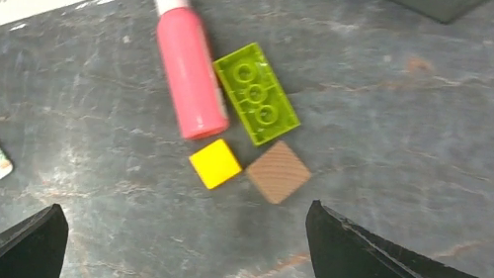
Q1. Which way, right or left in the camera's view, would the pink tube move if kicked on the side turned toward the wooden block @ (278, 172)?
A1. left

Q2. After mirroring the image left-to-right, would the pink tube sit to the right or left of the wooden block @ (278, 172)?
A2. right

